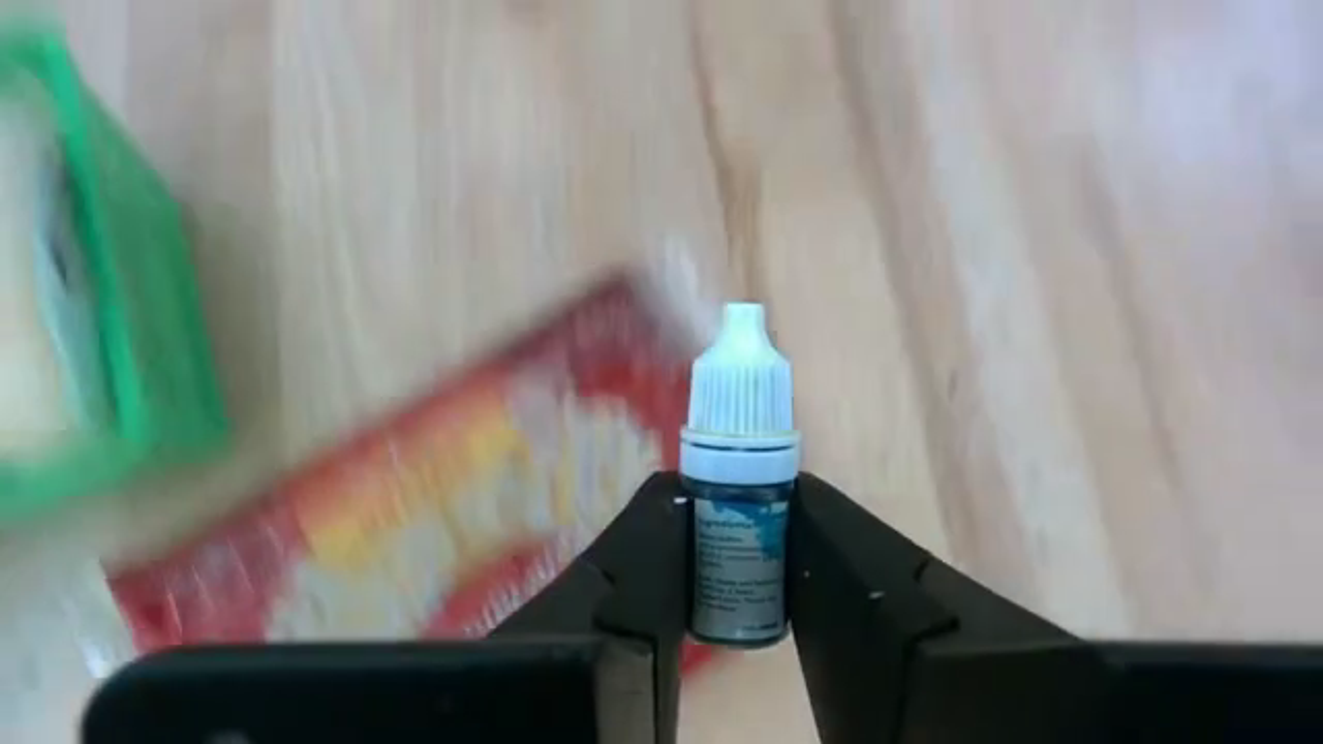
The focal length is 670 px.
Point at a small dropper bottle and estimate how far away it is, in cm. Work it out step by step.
Location: (736, 497)
Edges: (740, 302), (740, 645)
Span in the image = 645 - 302 = 343 px
Actual span ~ 4.9 cm
Distance = focal length * actual span / span in the image = 670 * 4.9 / 343 = 9.6 cm
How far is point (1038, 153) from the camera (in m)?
0.215
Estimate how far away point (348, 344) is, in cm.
20.1
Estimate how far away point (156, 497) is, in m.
0.190
